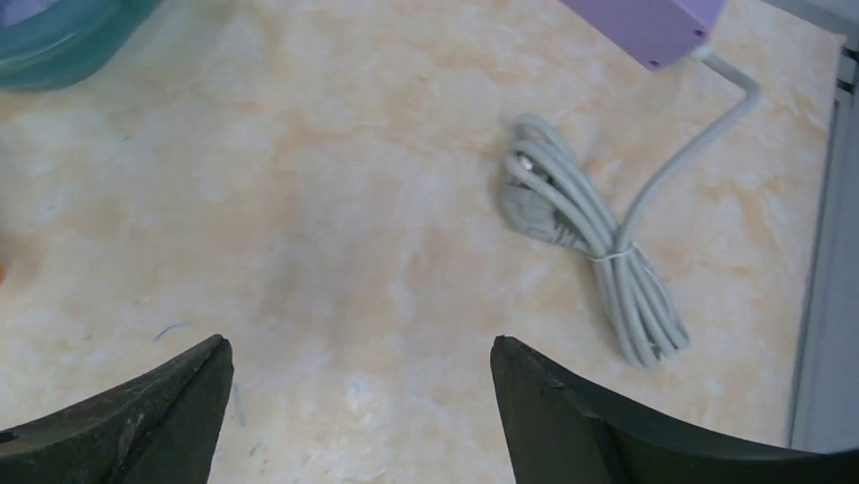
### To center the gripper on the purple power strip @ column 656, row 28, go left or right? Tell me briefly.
Hmm, right.

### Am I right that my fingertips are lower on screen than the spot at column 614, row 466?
No.

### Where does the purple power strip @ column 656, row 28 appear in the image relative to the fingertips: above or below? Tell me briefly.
The purple power strip @ column 656, row 28 appears above the fingertips in the image.

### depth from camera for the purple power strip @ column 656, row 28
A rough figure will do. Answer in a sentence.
It's about 31 cm away.

